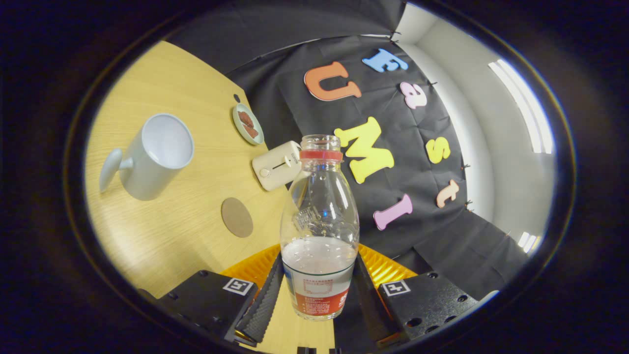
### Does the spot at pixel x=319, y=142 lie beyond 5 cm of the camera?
yes

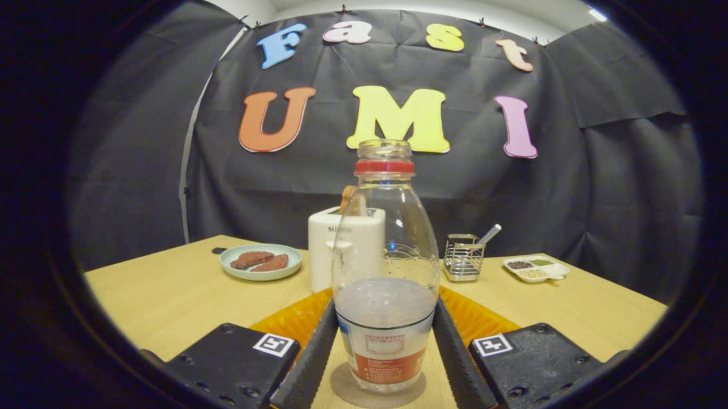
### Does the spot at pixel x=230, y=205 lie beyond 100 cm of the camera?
no

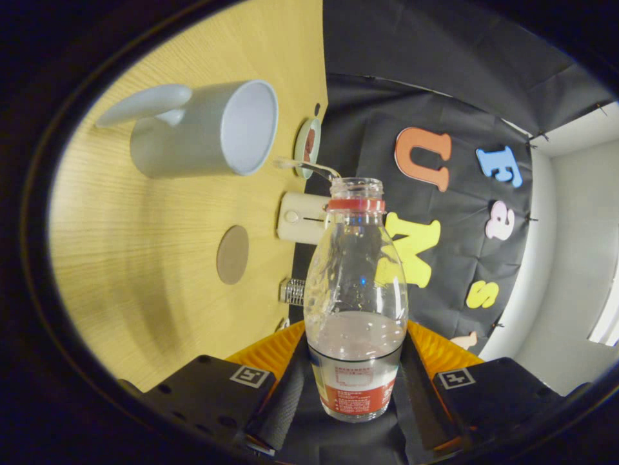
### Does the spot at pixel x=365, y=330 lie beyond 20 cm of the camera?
no

